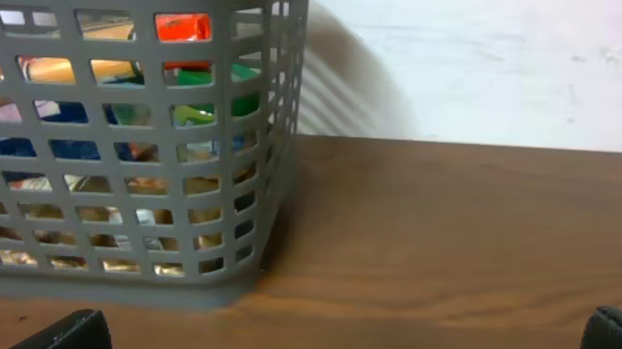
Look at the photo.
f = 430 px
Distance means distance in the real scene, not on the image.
Measure how far the spot at (x=123, y=306) and the spot at (x=33, y=120) are from each other.
155 mm
What is the Euclidean distance between the spot at (x=299, y=242) and the spot at (x=50, y=174)?
209 mm
the depth at the spot at (x=123, y=306)?
330 mm
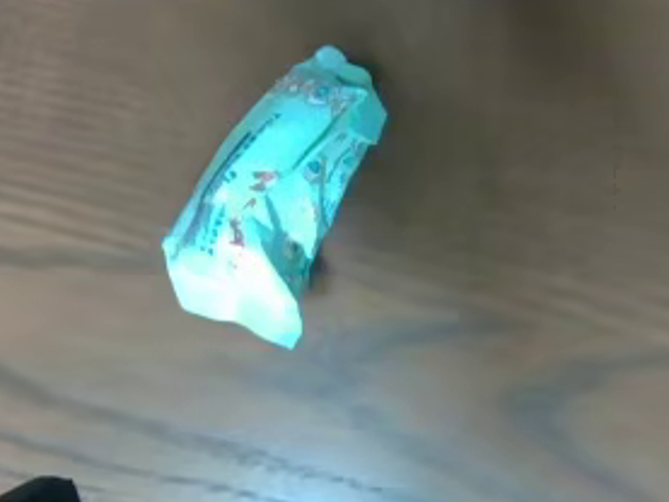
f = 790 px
Measure how far the spot at (x=493, y=360) and the spot at (x=448, y=228) are from each other.
60 mm
What is the Euclidean distance between the spot at (x=600, y=30) and the spot at (x=129, y=348)?
247 mm
the depth at the spot at (x=129, y=348)?
342 mm
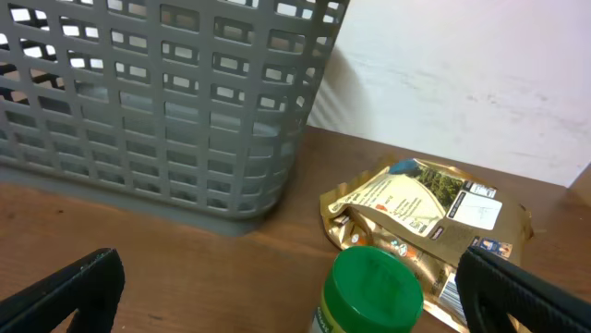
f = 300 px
Measure how far the spot at (x=473, y=273) and the spot at (x=143, y=55) are from each other.
229 mm
What is the Euclidean distance between the spot at (x=573, y=285) and the spot at (x=135, y=25)?
544 mm
the depth at the spot at (x=473, y=273)?
87 mm
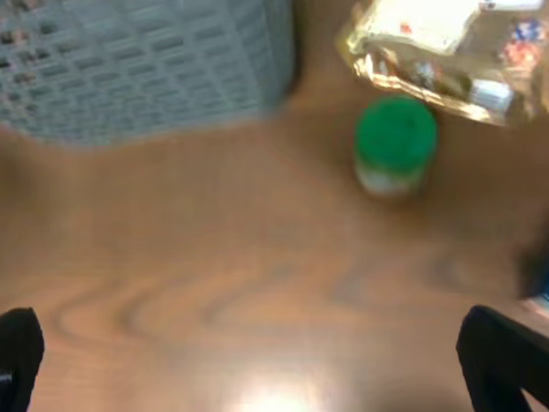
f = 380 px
Measure how far the spot at (x=177, y=27) and the spot at (x=406, y=237) are from each other.
277 mm
What is the Euclidean distance between the spot at (x=347, y=278) and the spot at (x=47, y=46)?
327 mm
the depth at the spot at (x=47, y=46)?
277 mm
